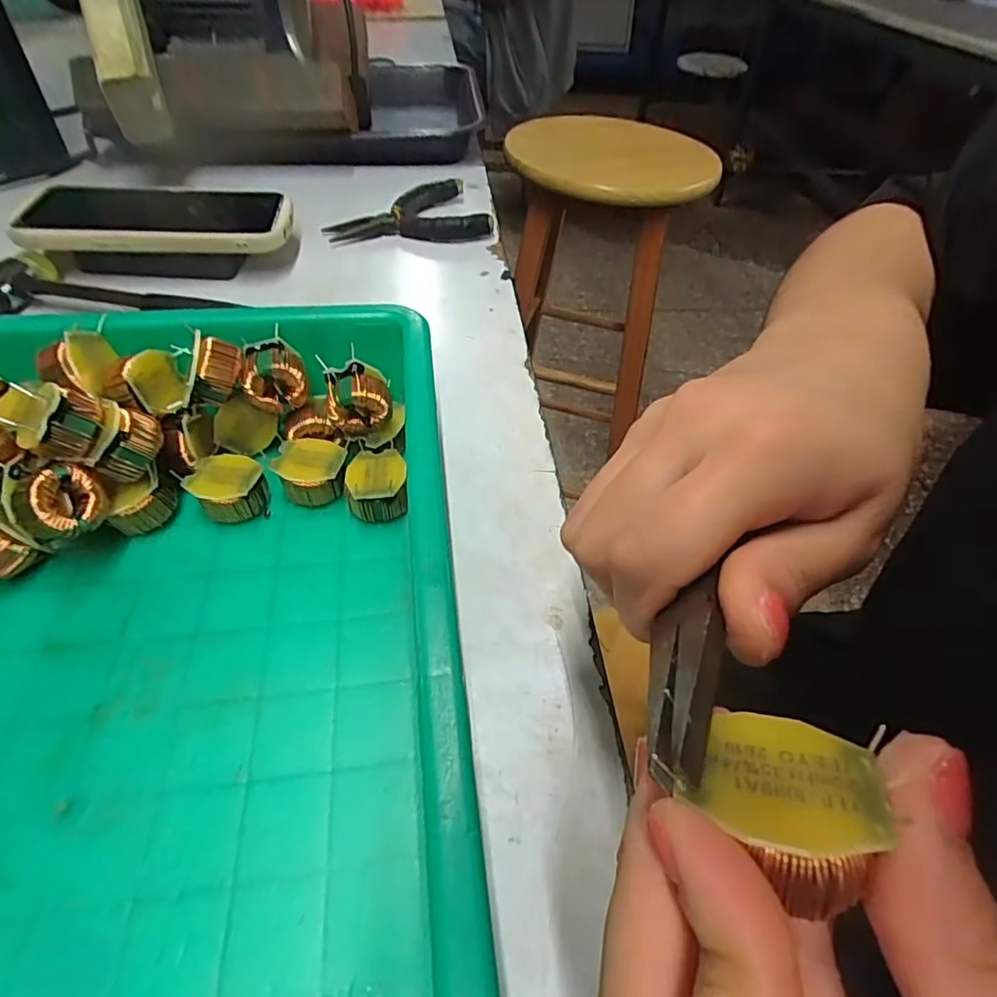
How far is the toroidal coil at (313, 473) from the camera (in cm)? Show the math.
Opposite edges: (270, 469), (344, 469)
Actual size ≈ 3.3 cm
Size in pixels = 344 - 270 = 74 px
Focal length ≈ 560 px
Distance = focal length * actual size / size in pixels = 560 * 3.3 / 74 = 25.0 cm
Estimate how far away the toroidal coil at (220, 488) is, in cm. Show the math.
Opposite edges: (181, 484), (267, 484)
Actual size ≈ 3.7 cm
Size in pixels = 267 - 181 = 86 px
Distance = focal length * actual size / size in pixels = 560 * 3.7 / 86 = 24.1 cm
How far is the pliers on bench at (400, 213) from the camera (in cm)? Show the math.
Opposite edges: (323, 228), (495, 228)
Actual size ≈ 14.0 cm
Size in pixels = 495 - 323 = 172 px
Distance = focal length * actual size / size in pixels = 560 * 14.0 / 172 = 45.6 cm
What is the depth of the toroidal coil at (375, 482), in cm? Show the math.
Opposite edges: (375, 452), (375, 524)
Actual size ≈ 3.2 cm
Size in pixels = 524 - 452 = 72 px
Distance = focal length * actual size / size in pixels = 560 * 3.2 / 72 = 24.9 cm
